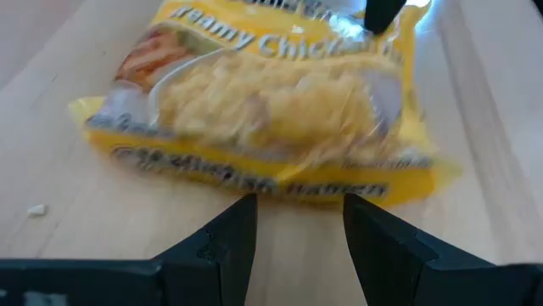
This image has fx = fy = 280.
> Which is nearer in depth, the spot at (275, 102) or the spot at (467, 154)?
The spot at (275, 102).
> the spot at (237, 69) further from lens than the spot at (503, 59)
No.
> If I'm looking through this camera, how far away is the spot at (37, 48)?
15.1 cm.
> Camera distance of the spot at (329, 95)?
10.0 cm.
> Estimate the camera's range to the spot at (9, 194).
11.0 cm.
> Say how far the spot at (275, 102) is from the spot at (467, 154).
11.2 cm.
